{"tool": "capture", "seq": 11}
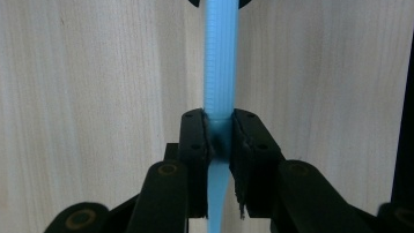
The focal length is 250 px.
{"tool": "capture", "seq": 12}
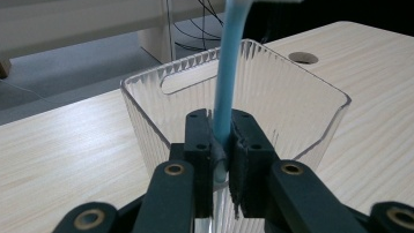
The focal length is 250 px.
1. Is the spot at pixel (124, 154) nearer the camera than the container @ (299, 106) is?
No.
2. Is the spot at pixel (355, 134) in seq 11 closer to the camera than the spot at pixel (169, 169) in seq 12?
No.
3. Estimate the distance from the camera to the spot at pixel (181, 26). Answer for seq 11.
Roughly 0.135 meters.
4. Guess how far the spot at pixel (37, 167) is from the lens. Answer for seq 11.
Roughly 0.150 meters.
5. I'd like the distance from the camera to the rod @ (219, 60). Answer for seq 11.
Roughly 0.083 meters.
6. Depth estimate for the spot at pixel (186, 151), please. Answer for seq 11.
Roughly 0.072 meters.
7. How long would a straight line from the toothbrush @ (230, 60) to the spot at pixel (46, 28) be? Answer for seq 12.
Roughly 1.498 meters.
